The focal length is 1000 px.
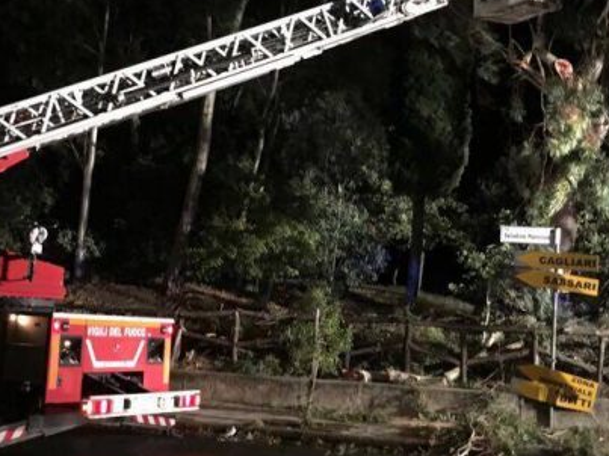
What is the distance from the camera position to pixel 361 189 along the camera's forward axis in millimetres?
26232

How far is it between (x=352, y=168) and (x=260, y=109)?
2.80 m

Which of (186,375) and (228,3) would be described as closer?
(186,375)

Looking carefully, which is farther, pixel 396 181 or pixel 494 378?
pixel 396 181

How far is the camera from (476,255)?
1877 centimetres

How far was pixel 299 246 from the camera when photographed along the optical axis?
2193 cm

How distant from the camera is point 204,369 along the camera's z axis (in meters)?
15.8

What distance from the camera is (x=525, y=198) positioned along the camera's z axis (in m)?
18.2

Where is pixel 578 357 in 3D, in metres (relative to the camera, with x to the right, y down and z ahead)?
(4.13, 1.95, 15.68)

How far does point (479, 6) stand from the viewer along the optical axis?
1640 centimetres

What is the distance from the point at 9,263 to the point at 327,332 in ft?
17.1

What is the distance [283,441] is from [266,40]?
6.12m

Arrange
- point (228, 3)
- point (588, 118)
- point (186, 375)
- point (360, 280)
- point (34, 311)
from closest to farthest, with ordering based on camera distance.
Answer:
point (34, 311) < point (186, 375) < point (588, 118) < point (228, 3) < point (360, 280)

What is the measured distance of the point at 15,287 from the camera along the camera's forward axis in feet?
39.8

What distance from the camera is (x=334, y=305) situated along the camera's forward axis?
16.8 meters

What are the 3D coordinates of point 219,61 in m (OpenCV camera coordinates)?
(-1.25, -2.48, 14.67)

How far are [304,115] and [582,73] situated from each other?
8.32m

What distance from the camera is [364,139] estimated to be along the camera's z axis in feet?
80.4

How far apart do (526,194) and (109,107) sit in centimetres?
804

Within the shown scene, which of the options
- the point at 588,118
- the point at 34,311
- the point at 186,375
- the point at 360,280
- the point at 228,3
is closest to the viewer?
the point at 34,311

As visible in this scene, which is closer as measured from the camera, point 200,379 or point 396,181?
point 200,379

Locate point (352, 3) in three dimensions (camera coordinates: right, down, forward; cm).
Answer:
(74, -347, 1539)

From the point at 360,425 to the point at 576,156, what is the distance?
6.79m
